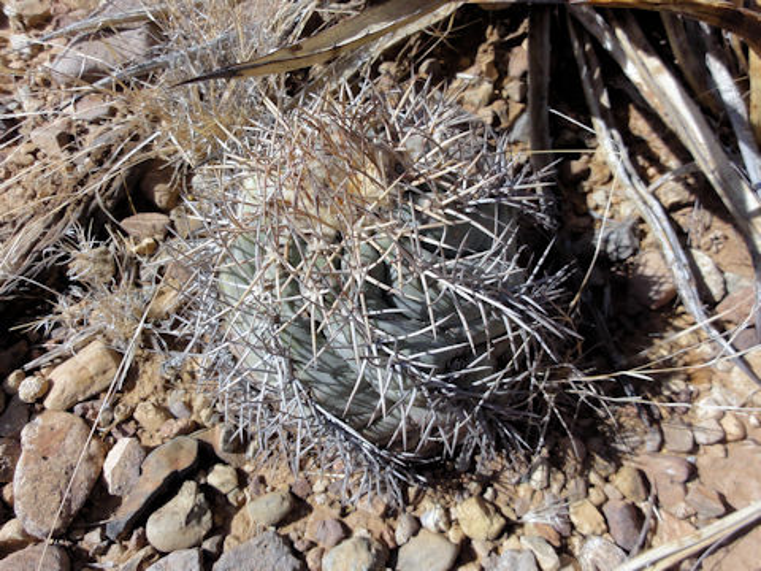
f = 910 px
the depth at the green cactus tissue?
9.3 inches
Say how far the reddish rock at pixel (54, 471) is from the green cactus tissue at pixel (382, 286).
6.0 inches
Let me know the depth of the reddish rock at pixel (54, 471).
12.5 inches
If I'm looking through this camera, how far away is the surface at (186, 95)?
14.2 inches
How far away does the surface at (493, 89) sit from the point where this was shot?
15.4 inches
Depth reading at the surface at (452, 405)?
10.4 inches
